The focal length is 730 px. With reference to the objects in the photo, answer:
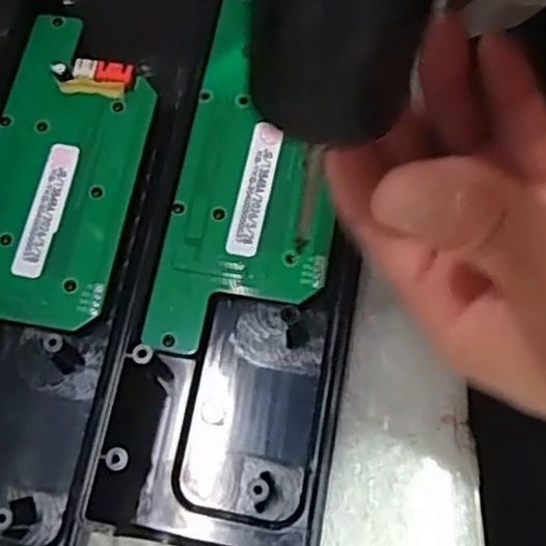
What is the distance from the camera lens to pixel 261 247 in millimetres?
239

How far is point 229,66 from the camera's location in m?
0.259

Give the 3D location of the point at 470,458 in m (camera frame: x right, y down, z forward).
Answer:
(0.060, 0.057, 0.233)

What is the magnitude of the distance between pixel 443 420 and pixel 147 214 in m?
0.116

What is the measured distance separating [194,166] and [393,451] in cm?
11.3

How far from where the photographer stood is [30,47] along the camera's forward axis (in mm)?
263

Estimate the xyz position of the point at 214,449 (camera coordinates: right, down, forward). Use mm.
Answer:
(-18, 54, 226)

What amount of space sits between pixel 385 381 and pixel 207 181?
0.089 metres

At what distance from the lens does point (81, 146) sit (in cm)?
25.1

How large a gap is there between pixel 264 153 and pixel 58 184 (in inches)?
2.83

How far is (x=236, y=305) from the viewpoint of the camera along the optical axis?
236 millimetres

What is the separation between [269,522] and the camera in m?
0.220

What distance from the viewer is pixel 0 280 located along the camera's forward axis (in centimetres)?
23.6

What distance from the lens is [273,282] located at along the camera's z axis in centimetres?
23.6

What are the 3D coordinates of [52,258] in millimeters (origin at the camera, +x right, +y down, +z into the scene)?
(-74, -5, 238)

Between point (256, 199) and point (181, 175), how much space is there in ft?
0.093

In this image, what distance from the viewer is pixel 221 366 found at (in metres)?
0.234

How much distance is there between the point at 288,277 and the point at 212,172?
0.046 meters
